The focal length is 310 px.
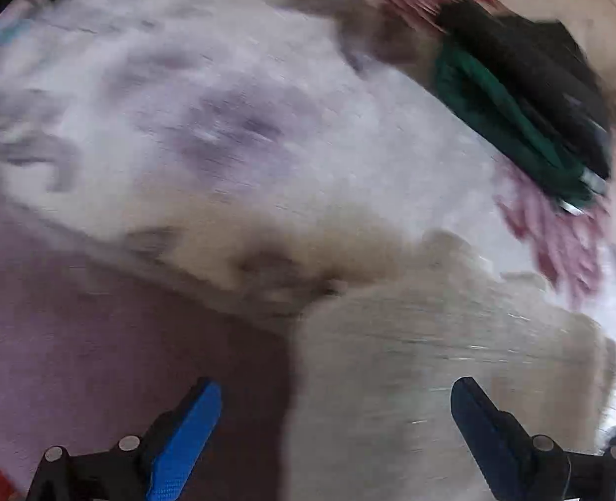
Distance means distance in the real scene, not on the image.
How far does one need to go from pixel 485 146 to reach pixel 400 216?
17.8cm

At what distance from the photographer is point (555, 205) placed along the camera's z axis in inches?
12.80

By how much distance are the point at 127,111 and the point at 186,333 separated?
0.652 feet

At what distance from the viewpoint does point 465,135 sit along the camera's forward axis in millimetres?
303

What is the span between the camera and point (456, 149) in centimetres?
29.1

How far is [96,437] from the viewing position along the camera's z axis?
0.14 m

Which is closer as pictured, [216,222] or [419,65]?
[216,222]

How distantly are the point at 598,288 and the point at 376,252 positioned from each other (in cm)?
41.5

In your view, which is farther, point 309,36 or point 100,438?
point 309,36

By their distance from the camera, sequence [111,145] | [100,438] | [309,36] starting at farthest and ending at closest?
[309,36] → [111,145] → [100,438]

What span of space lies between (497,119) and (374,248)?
235 millimetres

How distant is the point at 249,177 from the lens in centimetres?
22.3

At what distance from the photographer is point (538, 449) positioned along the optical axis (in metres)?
0.05

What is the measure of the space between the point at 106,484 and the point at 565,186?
18.39 inches

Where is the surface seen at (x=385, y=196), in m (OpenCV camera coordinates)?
(0.064, -0.046, 0.248)

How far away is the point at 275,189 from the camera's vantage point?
0.740ft

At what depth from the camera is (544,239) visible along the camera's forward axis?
0.974 feet

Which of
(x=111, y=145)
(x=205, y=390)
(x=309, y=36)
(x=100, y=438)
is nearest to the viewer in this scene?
(x=205, y=390)

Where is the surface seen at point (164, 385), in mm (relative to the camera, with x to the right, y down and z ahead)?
(-96, 84, 170)

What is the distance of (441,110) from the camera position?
0.30m

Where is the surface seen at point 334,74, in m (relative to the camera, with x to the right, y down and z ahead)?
(0.023, -0.182, 0.278)

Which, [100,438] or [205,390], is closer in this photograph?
[205,390]
